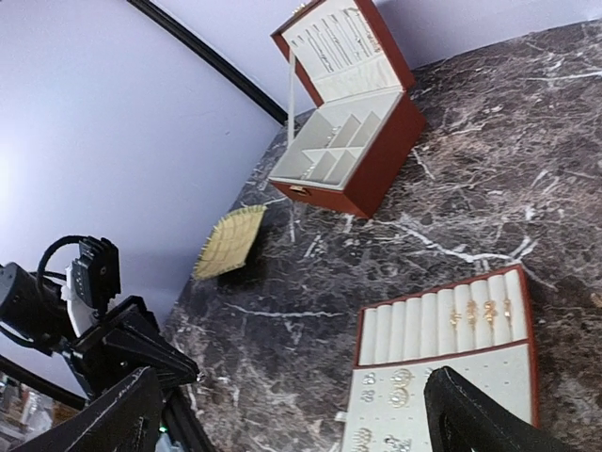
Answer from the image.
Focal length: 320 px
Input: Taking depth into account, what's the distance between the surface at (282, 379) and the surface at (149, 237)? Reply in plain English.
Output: I'd say 57.2 cm.
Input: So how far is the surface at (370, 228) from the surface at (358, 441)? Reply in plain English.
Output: Close to 24.7 cm.
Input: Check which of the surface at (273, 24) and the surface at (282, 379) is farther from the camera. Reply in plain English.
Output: The surface at (273, 24) lies farther out.
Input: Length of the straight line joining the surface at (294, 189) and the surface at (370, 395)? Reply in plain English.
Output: Roughly 31.1 cm.
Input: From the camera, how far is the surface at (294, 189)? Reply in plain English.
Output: Estimated at 47.0 cm.
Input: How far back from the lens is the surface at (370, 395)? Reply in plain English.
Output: About 23.2 cm.
